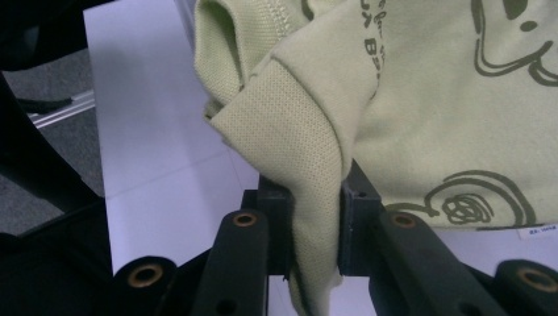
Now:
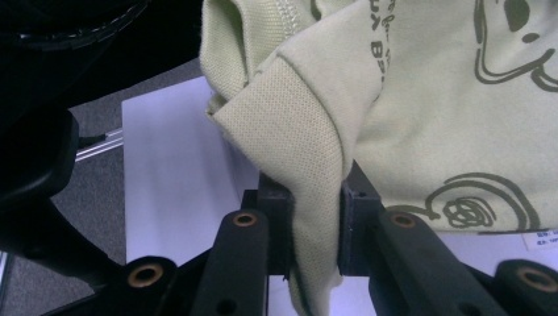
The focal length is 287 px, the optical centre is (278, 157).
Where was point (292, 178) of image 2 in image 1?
moved
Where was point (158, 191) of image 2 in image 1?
[126, 82]
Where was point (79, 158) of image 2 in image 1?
[44, 124]
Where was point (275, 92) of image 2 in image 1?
moved
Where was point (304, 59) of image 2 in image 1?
moved
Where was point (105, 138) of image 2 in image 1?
[72, 102]
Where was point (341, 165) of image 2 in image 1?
moved
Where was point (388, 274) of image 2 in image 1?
on the gripper
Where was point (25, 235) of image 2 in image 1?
out of view
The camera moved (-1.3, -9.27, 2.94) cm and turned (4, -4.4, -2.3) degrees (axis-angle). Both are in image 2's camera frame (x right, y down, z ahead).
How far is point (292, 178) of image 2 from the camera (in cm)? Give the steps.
Same point in image 1: it moved, so can't triangulate
Depth ≈ 8.0 cm
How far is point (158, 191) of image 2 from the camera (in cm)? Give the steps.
Same point in image 1: (126, 82)
Lens distortion: small
Corrected for the turn = (126, 82) rotated by (-4, 4.4, 2.3) degrees = (158, 100)
Disparity in y = 100 - 191 = -91 px
Pixels from centre = 100 - 157 = -57 px
Depth = (focal length · move down - pixels from centre · move ahead) / disparity = (287 · (-9.27) - (-57) · 2.94) / (-91) = (-2660.49 - (-167.58)) / (-91) = -2492.91 / (-91) = 27.4 cm
